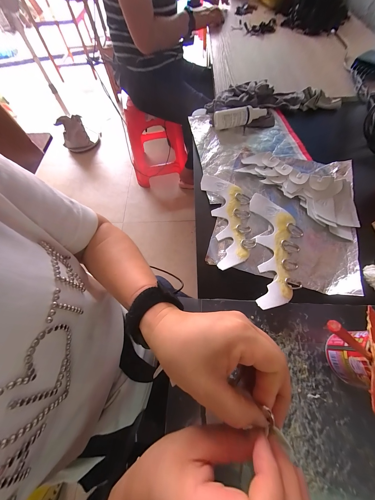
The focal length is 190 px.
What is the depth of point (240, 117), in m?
0.451
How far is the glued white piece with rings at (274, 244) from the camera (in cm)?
32.1
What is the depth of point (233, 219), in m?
0.349
